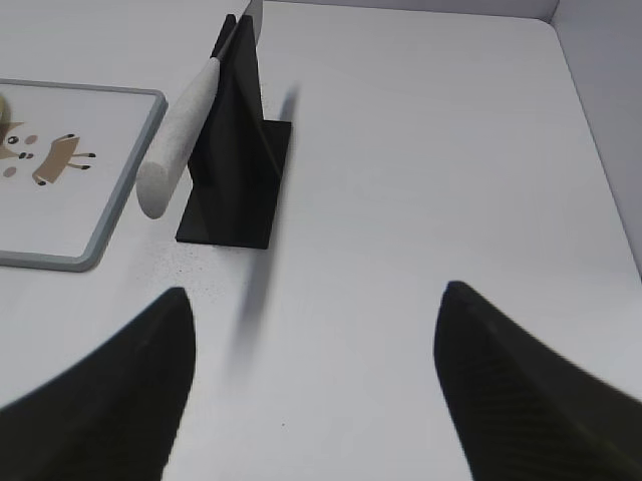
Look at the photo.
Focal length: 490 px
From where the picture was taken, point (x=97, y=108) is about 51.4 cm away.
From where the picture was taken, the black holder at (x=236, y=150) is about 40.3 cm away.
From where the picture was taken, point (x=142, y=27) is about 60.4 cm away.
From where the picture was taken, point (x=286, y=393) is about 34.8 cm away.
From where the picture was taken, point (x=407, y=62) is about 58.2 cm away.
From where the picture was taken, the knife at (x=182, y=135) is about 29.2 cm away.
